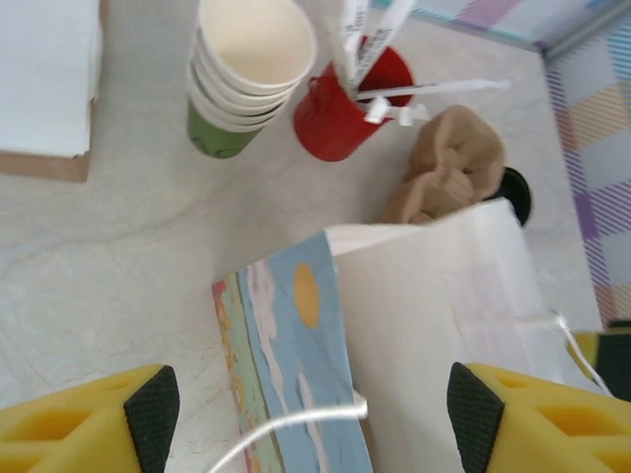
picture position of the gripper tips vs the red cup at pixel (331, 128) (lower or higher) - lower
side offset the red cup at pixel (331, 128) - 24mm right
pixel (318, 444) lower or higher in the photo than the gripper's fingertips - lower
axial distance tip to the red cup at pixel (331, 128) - 360mm
